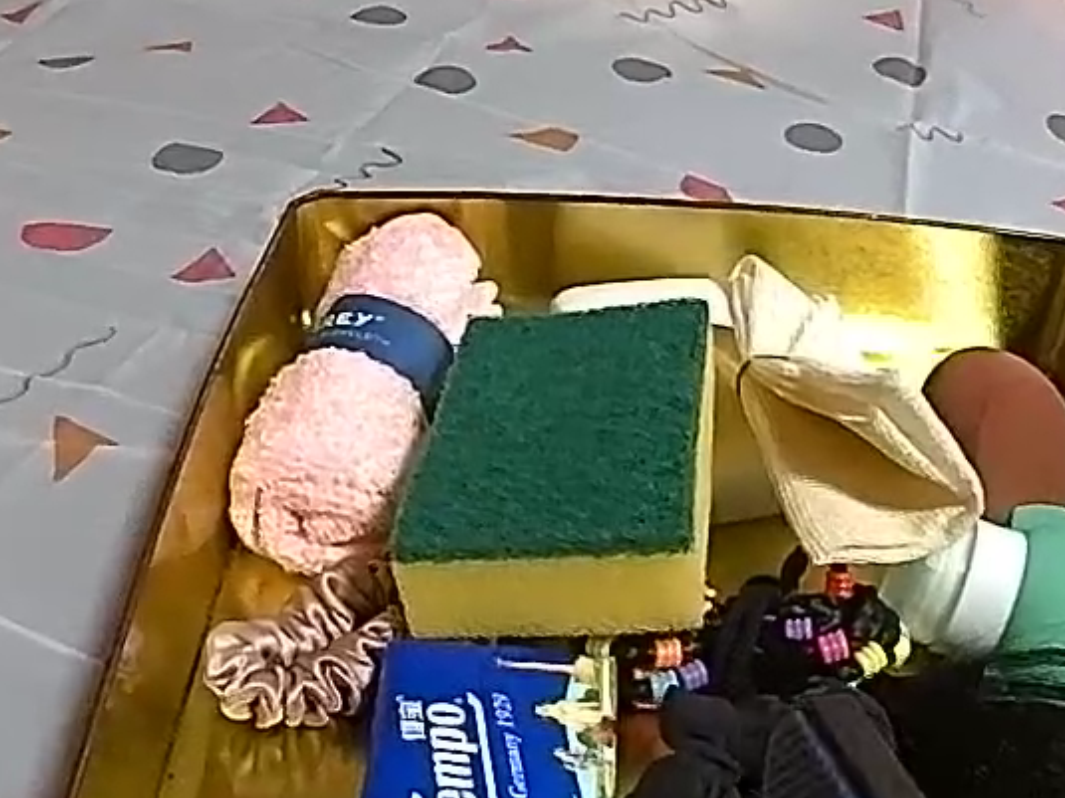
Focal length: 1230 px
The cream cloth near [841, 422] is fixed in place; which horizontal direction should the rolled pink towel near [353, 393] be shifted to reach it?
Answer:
Right.
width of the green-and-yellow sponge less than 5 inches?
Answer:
Yep.
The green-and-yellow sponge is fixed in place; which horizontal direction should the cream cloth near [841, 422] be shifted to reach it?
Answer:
Left.
